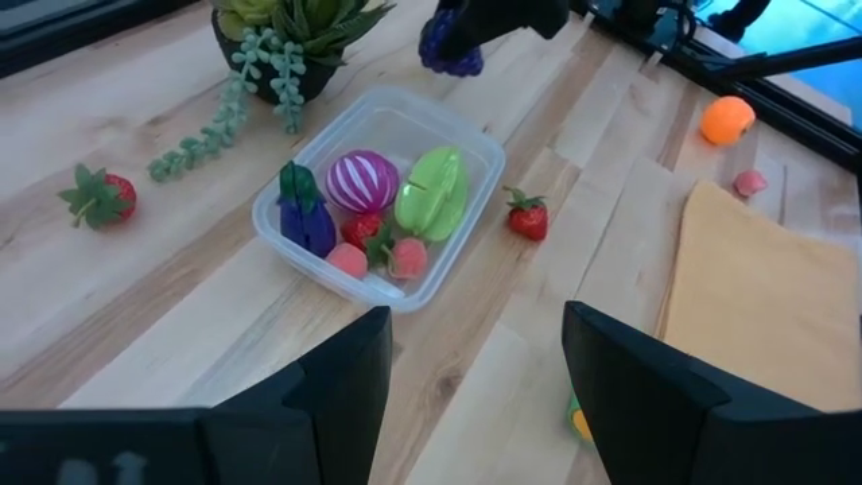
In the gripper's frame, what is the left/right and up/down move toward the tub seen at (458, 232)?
5 mm right / 37 mm down
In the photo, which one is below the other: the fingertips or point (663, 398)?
point (663, 398)
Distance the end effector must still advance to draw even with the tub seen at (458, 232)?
roughly 186 mm
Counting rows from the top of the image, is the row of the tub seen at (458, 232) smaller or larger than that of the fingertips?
smaller
